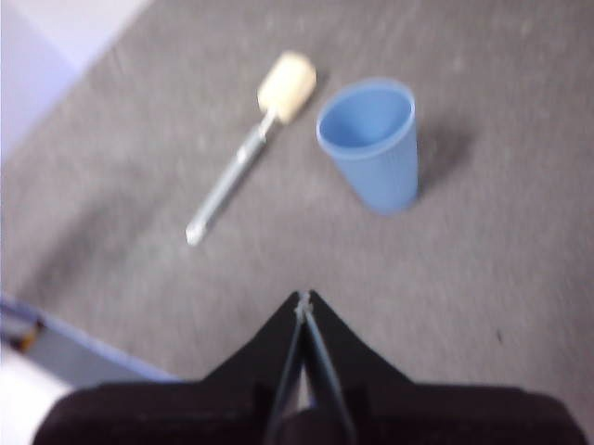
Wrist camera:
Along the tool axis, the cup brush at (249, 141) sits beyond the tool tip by 40.4 cm.
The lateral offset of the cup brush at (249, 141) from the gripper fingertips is 6.7 cm to the left.
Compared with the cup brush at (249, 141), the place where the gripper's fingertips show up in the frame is lower.
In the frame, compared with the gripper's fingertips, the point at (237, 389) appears lower.
